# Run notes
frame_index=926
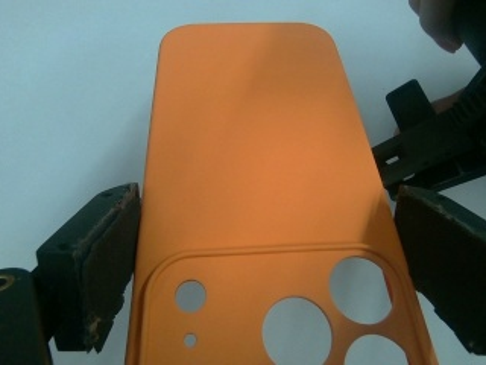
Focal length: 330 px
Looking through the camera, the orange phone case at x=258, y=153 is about 9.5 centimetres away.
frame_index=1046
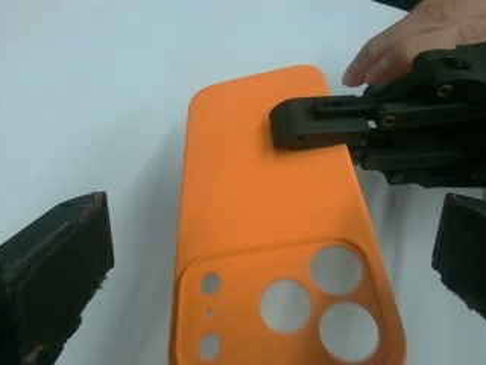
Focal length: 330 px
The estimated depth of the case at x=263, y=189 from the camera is 13.3 centimetres.
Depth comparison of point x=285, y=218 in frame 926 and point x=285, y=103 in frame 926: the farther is point x=285, y=103 in frame 926.
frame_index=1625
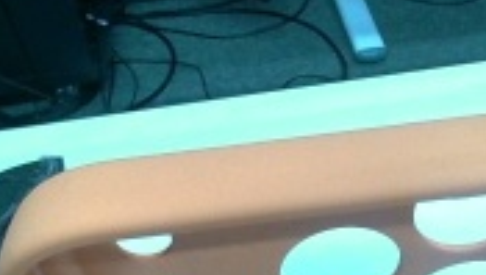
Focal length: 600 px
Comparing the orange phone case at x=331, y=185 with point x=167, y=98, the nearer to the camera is the orange phone case at x=331, y=185.
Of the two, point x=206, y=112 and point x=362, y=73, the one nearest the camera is point x=206, y=112.
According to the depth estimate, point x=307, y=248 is 24.7 centimetres from the camera.
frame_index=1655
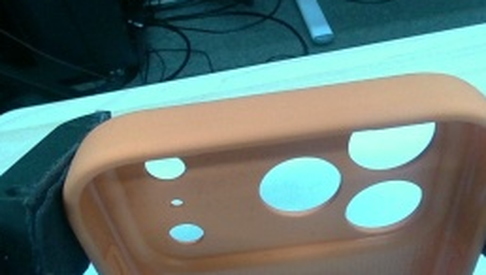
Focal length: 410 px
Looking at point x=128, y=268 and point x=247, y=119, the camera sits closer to point x=247, y=119.
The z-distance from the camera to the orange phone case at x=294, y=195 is 22.8 centimetres.
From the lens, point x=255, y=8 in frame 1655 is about 150.6 centimetres away.
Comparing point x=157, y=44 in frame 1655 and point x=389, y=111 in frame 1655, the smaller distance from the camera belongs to point x=389, y=111 in frame 1655.
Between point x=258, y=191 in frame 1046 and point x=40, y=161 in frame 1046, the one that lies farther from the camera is point x=40, y=161 in frame 1046.
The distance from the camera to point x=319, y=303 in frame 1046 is 10.6 centimetres.
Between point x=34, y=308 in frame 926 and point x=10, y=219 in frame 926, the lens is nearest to point x=34, y=308 in frame 926.
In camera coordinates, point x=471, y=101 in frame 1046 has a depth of 13.3 centimetres.
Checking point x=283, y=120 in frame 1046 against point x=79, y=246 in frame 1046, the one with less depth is point x=79, y=246 in frame 1046.
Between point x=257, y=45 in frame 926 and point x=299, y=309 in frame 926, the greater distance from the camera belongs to point x=299, y=309 in frame 926.
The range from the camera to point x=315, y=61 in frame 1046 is 34.0 centimetres.
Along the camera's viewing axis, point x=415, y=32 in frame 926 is 33.6 centimetres out.
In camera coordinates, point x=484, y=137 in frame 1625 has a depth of 6.6 centimetres.
